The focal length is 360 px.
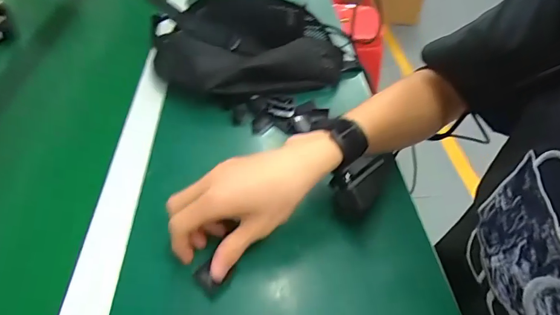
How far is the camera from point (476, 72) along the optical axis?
31.3cm

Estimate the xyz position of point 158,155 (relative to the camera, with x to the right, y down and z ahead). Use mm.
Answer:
(-147, -3, 436)

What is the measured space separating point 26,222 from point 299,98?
2.462 feet

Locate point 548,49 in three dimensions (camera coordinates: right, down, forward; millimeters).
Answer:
(183, -73, 249)

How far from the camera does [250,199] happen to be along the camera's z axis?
314 mm

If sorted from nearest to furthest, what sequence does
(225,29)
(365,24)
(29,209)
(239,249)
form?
1. (239,249)
2. (225,29)
3. (29,209)
4. (365,24)

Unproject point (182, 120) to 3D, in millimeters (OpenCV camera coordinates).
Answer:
(-127, -48, 473)

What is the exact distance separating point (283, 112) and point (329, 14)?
920mm

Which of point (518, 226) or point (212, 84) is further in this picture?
point (212, 84)

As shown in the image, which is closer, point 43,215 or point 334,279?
point 334,279

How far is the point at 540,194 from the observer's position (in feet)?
0.743

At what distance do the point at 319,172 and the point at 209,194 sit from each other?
3.91 inches

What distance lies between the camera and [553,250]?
20.6 centimetres

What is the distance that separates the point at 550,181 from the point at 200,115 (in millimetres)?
376

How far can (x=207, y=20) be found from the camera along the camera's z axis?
1.908 ft

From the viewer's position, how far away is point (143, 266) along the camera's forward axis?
338 millimetres

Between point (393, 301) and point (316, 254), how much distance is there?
7.9cm

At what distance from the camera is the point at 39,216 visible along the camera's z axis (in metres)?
0.870

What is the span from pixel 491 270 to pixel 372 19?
1.363 metres

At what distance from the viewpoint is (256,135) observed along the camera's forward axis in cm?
47.1

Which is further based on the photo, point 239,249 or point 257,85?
point 257,85

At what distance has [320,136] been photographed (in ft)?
1.148

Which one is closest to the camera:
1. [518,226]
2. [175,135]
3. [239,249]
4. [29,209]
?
[518,226]
